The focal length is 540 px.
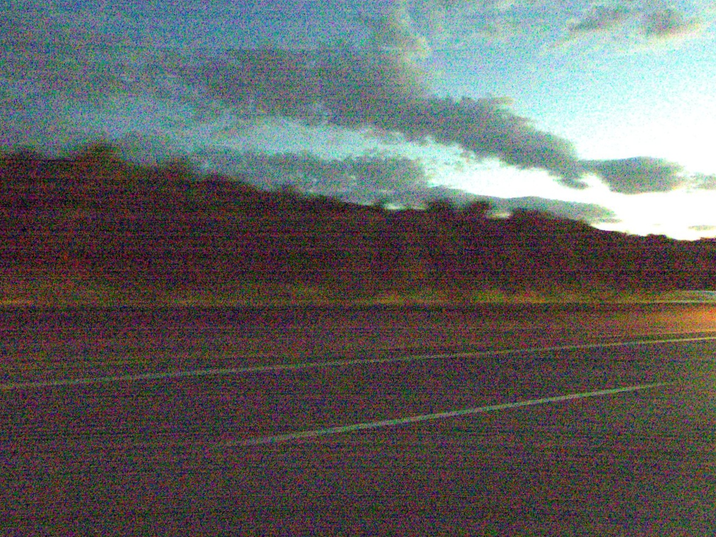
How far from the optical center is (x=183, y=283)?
33448 millimetres

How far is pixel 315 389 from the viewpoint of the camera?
7.07 meters

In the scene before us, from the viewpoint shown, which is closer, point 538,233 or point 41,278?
point 41,278

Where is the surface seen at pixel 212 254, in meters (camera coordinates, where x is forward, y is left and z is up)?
(36.89, 10.06, 0.92)

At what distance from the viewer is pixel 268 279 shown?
36.5 metres

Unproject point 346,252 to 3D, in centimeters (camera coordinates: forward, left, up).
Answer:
(3914, 86, 109)

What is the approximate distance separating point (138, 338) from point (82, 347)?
2.80 feet

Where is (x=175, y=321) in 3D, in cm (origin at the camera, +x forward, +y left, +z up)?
(930, 320, -90)

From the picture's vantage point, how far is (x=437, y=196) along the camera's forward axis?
55.3 meters

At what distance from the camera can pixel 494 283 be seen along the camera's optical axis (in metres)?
48.1

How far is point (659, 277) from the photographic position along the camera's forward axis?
208ft

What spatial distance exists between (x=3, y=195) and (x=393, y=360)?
107ft

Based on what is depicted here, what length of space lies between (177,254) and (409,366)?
2725 centimetres

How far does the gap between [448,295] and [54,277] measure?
27777 mm

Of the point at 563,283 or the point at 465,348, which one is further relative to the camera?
the point at 563,283

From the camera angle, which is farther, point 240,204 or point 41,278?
point 240,204

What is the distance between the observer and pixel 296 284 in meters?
37.6

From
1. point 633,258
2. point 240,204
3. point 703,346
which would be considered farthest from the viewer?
point 633,258

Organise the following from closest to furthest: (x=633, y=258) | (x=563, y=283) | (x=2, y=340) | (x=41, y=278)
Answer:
(x=2, y=340) < (x=41, y=278) < (x=563, y=283) < (x=633, y=258)

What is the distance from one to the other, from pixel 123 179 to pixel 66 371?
2915 centimetres

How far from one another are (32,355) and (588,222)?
237 ft

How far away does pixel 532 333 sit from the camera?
13.8 m

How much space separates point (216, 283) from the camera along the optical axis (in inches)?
1365
